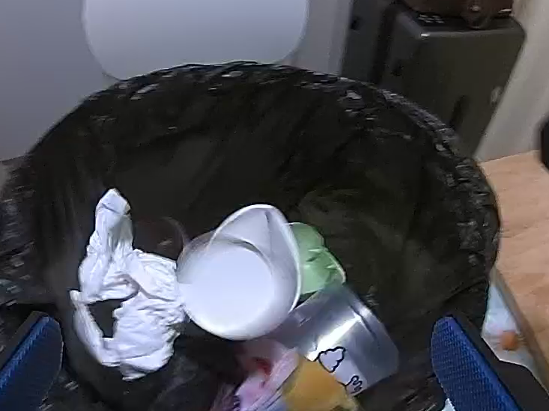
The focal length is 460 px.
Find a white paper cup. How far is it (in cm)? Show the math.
Pixel: (239, 273)
Endpoints: (188, 316), (297, 242)
Size in pixels = sqrt((297 - 188)^2 + (316 - 242)^2) = 132 px
Actual size ≈ 7.0 cm
Distance from the camera = focal length * actual size / size in pixels = 460 * 7.0 / 132 = 24.4 cm
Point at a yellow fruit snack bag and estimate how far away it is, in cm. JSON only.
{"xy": [306, 408], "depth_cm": 19.7}
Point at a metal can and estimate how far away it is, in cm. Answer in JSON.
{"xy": [347, 337], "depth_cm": 26.1}
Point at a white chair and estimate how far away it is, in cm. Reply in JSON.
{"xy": [194, 7], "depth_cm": 78.3}
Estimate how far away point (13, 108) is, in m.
1.239
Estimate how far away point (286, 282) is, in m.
0.237
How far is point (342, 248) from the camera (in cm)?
35.6
